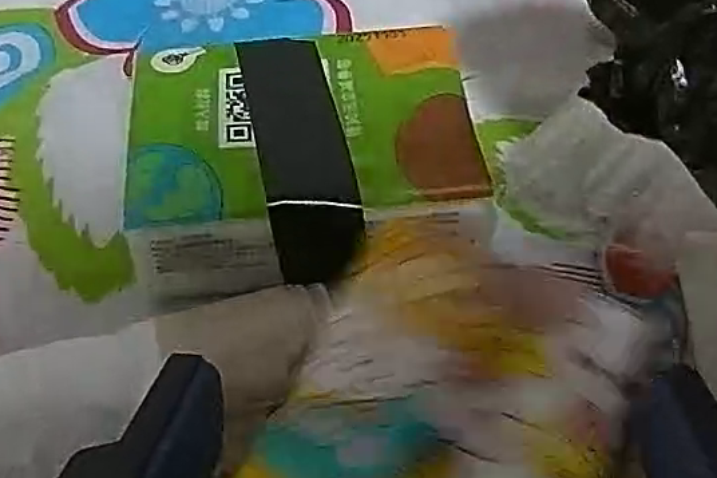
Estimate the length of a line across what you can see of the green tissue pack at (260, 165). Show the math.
Real size ≈ 7.1 cm
Opposite edges: (124, 181), (478, 141)
Size in the image = sqrt((478 - 124)^2 + (181 - 141)^2) = 356 px
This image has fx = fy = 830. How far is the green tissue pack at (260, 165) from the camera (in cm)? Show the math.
Depth = focal length * real size / size in the image = 830 * 7.1 / 356 = 16.6 cm
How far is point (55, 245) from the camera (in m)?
0.170
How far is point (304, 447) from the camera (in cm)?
10.7
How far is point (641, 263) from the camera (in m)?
0.176
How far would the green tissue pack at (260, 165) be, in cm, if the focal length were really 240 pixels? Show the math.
Depth = focal length * real size / size in the image = 240 * 7.1 / 356 = 4.8 cm
